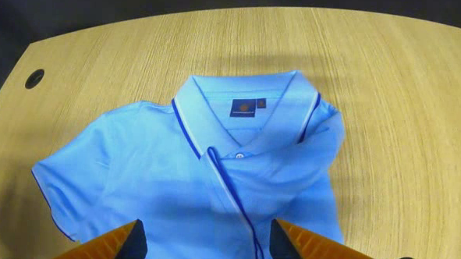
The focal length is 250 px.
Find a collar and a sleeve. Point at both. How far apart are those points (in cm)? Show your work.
Collar: pixel (283, 132), depth ≈ 25.9 cm
Sleeve: pixel (72, 171), depth ≈ 29.1 cm
Gap in the image plane ≈ 26.7 cm
Depth gap = 29.1 − 25.9 = 3.2 cm
Straight-line distance = √(gap in the image plane² + depth gap²) = √(26.7² + 3.2²) = 26.9 cm
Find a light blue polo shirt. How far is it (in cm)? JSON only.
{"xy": [203, 165], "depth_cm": 26.1}
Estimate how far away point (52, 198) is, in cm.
26.9
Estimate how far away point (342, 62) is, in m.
0.30
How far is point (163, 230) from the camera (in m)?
0.23
